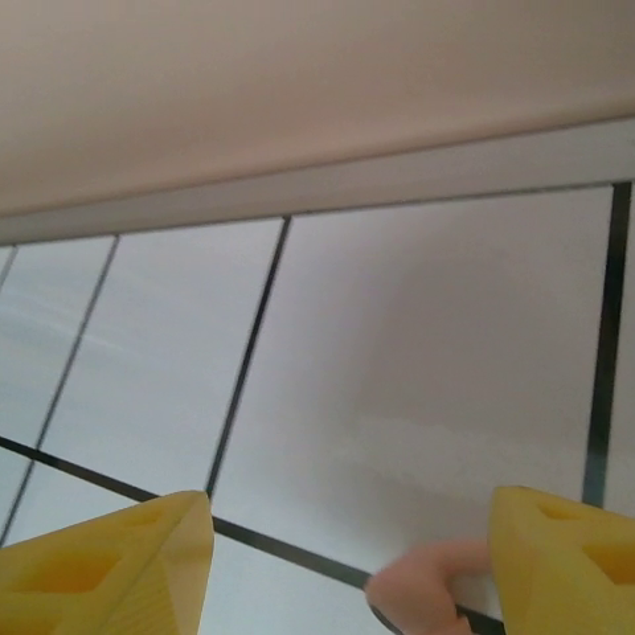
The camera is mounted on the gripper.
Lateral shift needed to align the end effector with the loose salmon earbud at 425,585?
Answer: right by 1.5 cm
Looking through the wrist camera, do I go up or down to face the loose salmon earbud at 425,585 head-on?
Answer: down
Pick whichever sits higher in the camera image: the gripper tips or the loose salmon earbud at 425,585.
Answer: the gripper tips
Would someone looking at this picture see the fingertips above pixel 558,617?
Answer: yes
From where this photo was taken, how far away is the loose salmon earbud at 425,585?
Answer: around 10.2 cm
